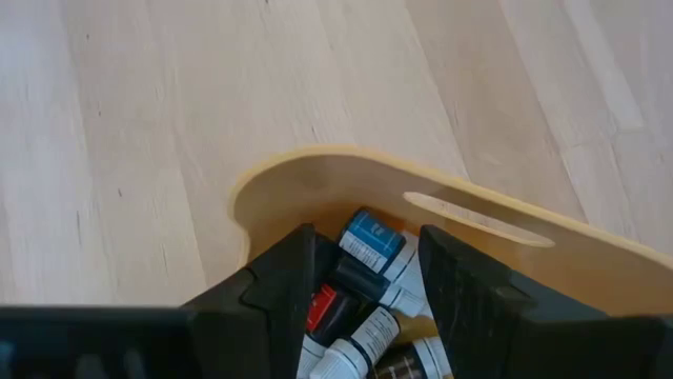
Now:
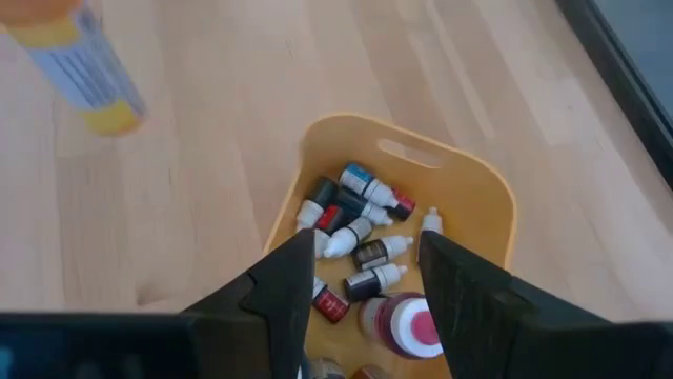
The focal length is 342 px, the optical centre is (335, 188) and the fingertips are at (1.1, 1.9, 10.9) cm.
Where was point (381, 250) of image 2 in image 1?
[414, 374]
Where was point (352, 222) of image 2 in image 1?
[362, 325]
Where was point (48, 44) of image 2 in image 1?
out of view
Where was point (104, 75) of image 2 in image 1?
out of view
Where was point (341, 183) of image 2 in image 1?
[343, 248]
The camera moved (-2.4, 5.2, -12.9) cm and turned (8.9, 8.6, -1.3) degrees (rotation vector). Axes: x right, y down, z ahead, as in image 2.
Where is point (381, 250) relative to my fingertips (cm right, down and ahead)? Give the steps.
Match in image 1: (414, 374)
Lens distortion: small
With the camera's turn undone = (414, 374) rotated by (-8.9, -8.6, 1.3) degrees = (361, 446)
Shift in y = 446 - 250 = 196 px
Pixels from centre = 446 - 188 = 258 px
Depth = (focal length × move down - pixels from centre × move ahead) / shift = (342 × 5.2 - 258 × (-12.9)) / 196 = (1778.4 - (-3328.2)) / 196 = 5106.6 / 196 = 26.1 cm
Right of the camera = (x - centre x) × depth / focal length = (381 - 335) × 26.1 / 342 = 3.5 cm
Down from the camera = (y - centre y) × depth / focal length = (250 - 188) × 26.1 / 342 = 4.7 cm
Offset = (right, down, depth) - fingertips = (3.5, 4.7, 26.1) - (1.1, 1.9, 10.9) = (2.4, 2.8, 15.2) cm
Between the fingers? no
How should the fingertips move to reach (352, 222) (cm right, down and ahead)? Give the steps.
Match in image 1: (362, 325)
Lens distortion: small
With the camera's turn undone = (362, 325) rotated by (-8.9, -8.6, 1.3) degrees = (307, 391)
Shift in y = 391 - 222 = 169 px
Pixels from centre = 391 - 188 = 203 px
Depth = (focal length × move down - pixels from centre × move ahead) / shift = (342 × 5.2 - 203 × (-12.9)) / 169 = (1778.4 - (-2618.7)) / 169 = 4397.1 / 169 = 26.0 cm
Right of the camera = (x - centre x) × depth / focal length = (352 - 335) × 26.0 / 342 = 1.3 cm
Down from the camera = (y - centre y) × depth / focal length = (222 - 188) × 26.0 / 342 = 2.6 cm
Offset = (right, down, depth) - fingertips = (1.3, 2.6, 26.0) - (1.1, 1.9, 10.9) = (0.2, 0.7, 15.1) cm
Between the fingers? no
